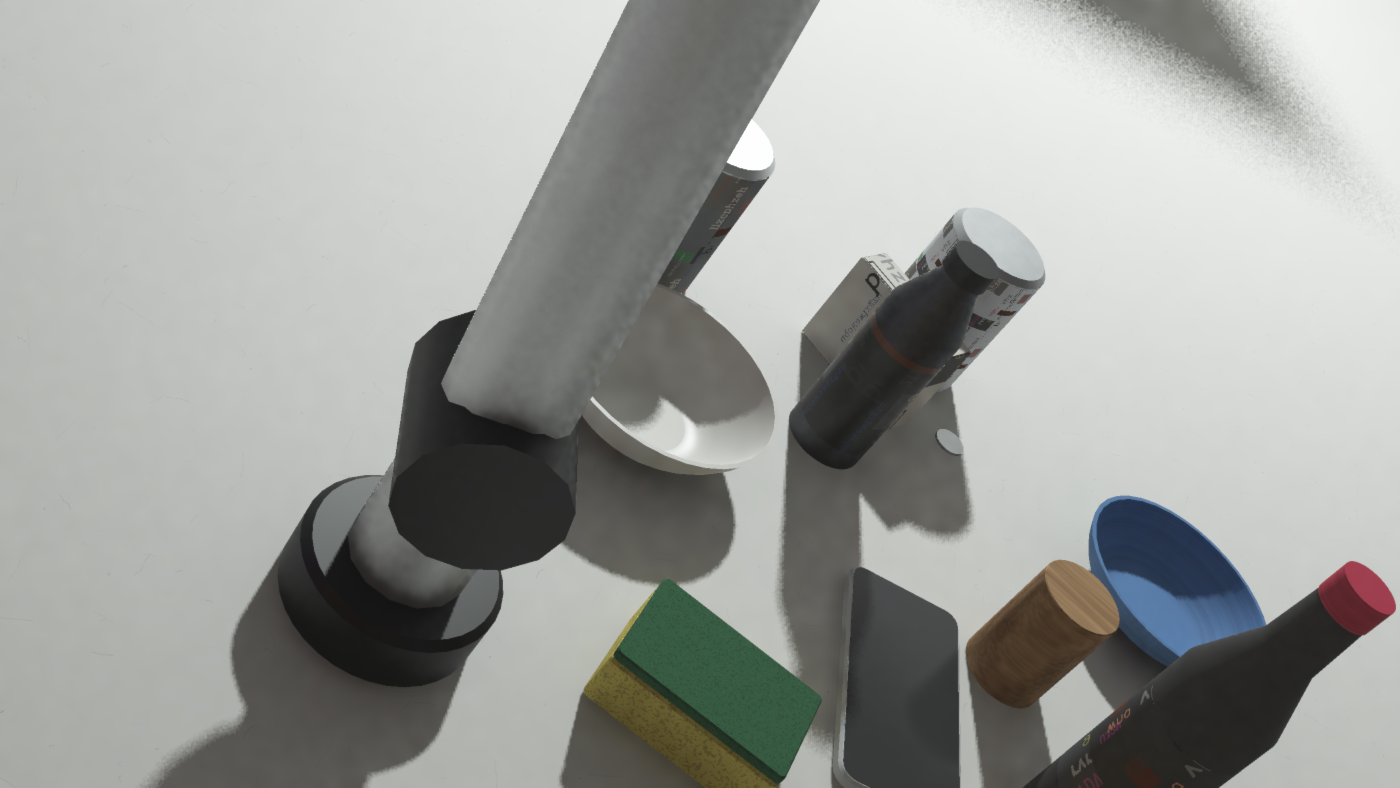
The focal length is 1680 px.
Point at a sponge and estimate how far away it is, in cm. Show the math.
Location: (703, 694)
Edges: (621, 632), (791, 763)
Size in pixels = sqrt((791 - 621)^2 + (763 - 632)^2) = 215 px
Real size: about 10.0 cm
Distance from the camera = focal length * real size / size in pixels = 1680 * 10.0 / 215 = 78.1 cm
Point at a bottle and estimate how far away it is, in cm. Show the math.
Location: (1224, 696)
Edges: (1181, 657), (1261, 755)
Size in pixels = sqrt((1261 - 1181)^2 + (755 - 657)^2) = 127 px
Real size: about 5.8 cm
Distance from the camera = focal length * real size / size in pixels = 1680 * 5.8 / 127 = 76.7 cm
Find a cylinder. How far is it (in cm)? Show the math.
Location: (1042, 634)
Edges: (984, 689), (1099, 581)
Size in pixels = sqrt((1099 - 984)^2 + (689 - 581)^2) = 158 px
Real size: about 8.9 cm
Distance from the camera = focal length * real size / size in pixels = 1680 * 8.9 / 158 = 94.6 cm
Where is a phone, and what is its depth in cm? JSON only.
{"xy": [896, 689], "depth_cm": 90.4}
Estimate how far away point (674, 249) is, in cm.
61.9
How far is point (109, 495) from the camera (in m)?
0.729
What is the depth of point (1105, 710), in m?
1.005
